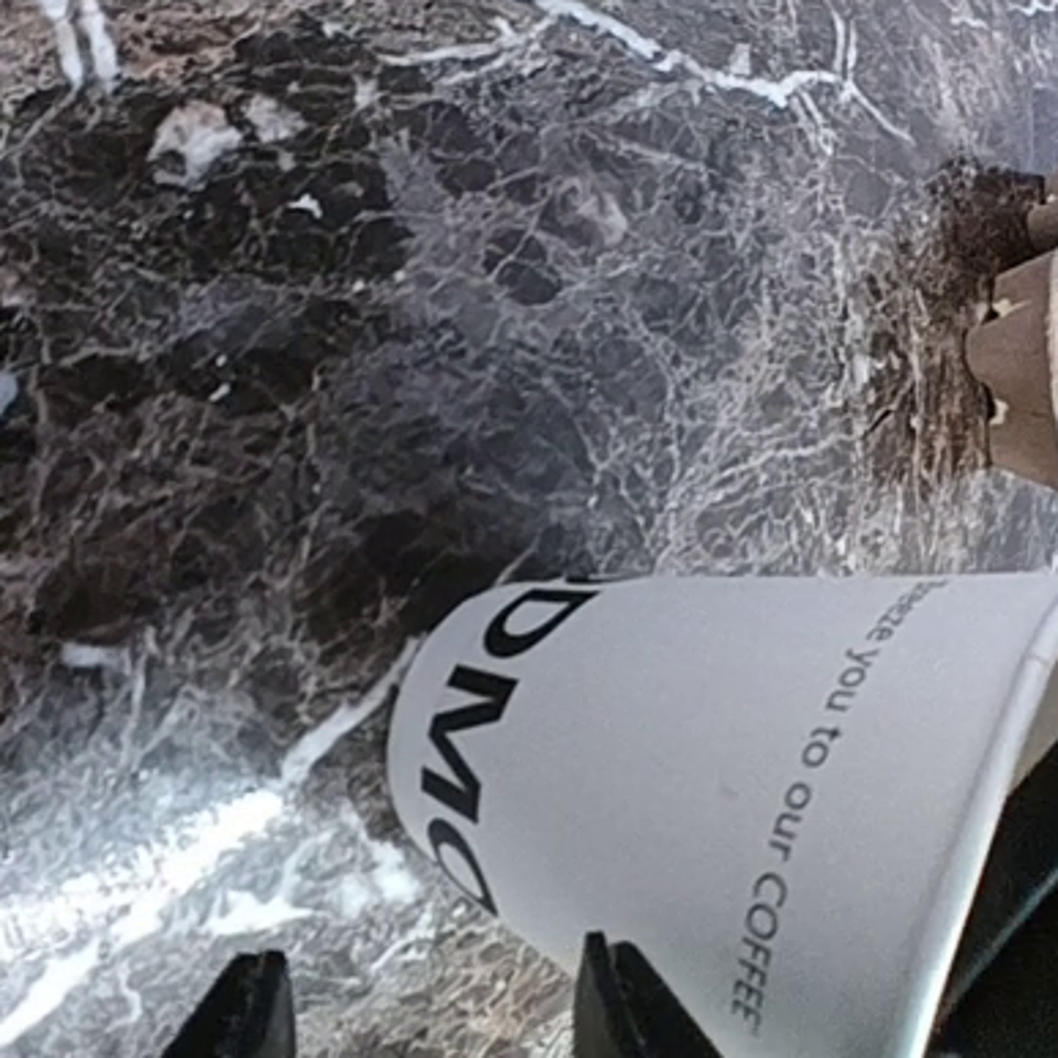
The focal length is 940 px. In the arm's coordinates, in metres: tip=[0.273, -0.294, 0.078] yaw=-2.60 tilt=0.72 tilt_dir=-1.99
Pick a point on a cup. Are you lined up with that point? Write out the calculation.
Cup: at (744, 777)
Spot straight below the gripper: (201, 816)
Error right in the image ≈ 0.032 m
Error up in the image ≈ 0.022 m
Image right, in the arm's axes = (cos(yaw), sin(yaw)) = (cos(-2.60), sin(-2.60)) = (-0.857, -0.516)
Image up, in the arm's axes = (-sin(yaw), cos(yaw)) = (0.516, -0.857)
Move = error right * image right + error up * image up = 0.032 * (-0.857, -0.516) + 0.022 * (0.516, -0.857) = (-0.016, -0.035) m
Goal = tip + move = (0.273, -0.294) + (-0.016, -0.035) = (0.257, -0.329) m
Length of the move = sqrt((-0.016)^2 + (-0.035)^2) = 0.038 m
Lined up (within 0.02 m)? 0.038 >= 0.02, so no
